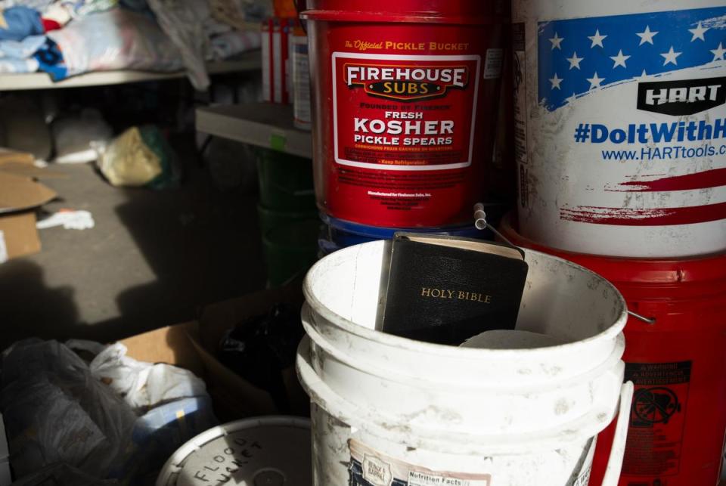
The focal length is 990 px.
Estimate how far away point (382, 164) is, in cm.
130.4
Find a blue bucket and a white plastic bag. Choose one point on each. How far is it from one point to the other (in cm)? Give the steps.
Blue bucket: at (366, 234), depth ≈ 135.9 cm
White plastic bag: at (139, 376), depth ≈ 148.5 cm
Gap across the image ≈ 40.2 cm
Depth gap = 148.5 - 135.9 = 12.6 cm
Total distance = √(gap across the image² + depth gap²) = √(40.2² + 12.6²) = 42.1 cm
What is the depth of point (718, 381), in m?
1.215
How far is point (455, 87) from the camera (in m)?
1.280
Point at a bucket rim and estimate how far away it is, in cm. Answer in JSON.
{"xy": [459, 349], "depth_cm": 94.3}
